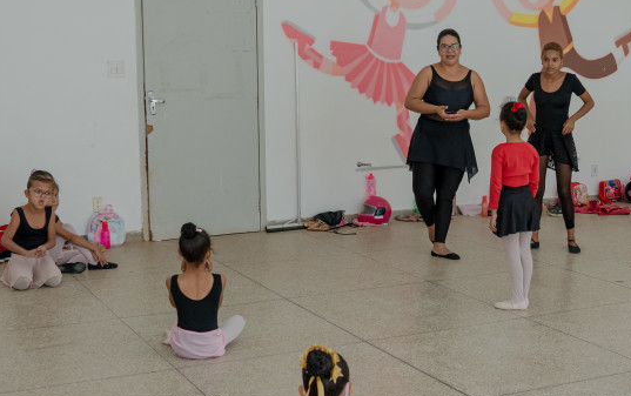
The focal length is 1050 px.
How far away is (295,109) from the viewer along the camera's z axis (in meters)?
9.15

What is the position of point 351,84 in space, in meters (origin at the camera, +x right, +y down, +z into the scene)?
(0.33, -1.01, 9.35)

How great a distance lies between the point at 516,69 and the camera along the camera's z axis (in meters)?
10.1

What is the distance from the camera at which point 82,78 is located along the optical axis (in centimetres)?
835

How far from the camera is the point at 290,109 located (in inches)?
360

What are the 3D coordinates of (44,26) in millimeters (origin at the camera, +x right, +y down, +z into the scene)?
(-2052, -1297, 8197)

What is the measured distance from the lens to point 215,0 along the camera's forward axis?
8.71 meters

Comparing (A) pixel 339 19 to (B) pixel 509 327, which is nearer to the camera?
(B) pixel 509 327

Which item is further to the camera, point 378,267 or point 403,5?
point 403,5

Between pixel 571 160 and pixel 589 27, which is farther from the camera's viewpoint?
pixel 589 27

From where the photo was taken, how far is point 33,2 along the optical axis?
26.7 ft

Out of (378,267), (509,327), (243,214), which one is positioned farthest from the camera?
(243,214)

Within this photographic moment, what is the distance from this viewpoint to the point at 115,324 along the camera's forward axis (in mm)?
6068

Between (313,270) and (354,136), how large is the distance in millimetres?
2235

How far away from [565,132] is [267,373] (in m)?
4.01

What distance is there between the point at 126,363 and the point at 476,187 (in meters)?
5.46

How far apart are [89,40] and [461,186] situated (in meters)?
3.70

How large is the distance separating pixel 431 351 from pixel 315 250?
2.96 m

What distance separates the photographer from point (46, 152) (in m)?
8.31

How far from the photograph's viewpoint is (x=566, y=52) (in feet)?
33.9

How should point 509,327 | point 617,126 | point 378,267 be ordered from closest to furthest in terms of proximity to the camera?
point 509,327
point 378,267
point 617,126

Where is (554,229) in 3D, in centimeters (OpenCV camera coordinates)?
(210, 28, 915)

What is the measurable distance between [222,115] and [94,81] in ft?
3.55
